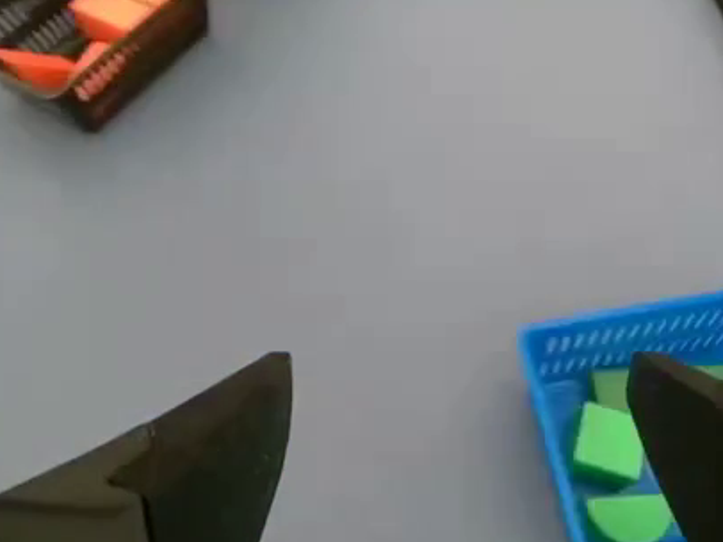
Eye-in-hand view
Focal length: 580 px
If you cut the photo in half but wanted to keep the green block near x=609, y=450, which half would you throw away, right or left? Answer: left
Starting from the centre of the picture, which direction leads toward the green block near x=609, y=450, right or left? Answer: right
